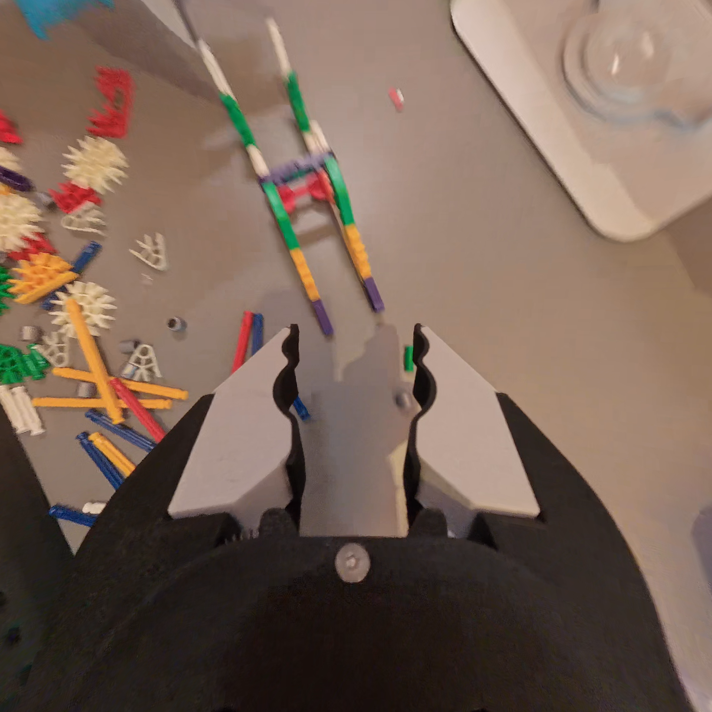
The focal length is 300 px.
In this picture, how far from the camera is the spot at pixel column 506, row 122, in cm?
Around 21.6 centimeters.

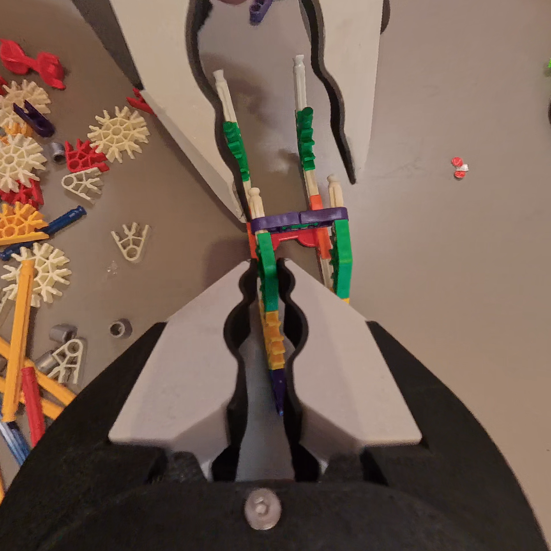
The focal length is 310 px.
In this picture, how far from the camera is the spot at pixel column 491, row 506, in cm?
Around 5.3 centimeters.

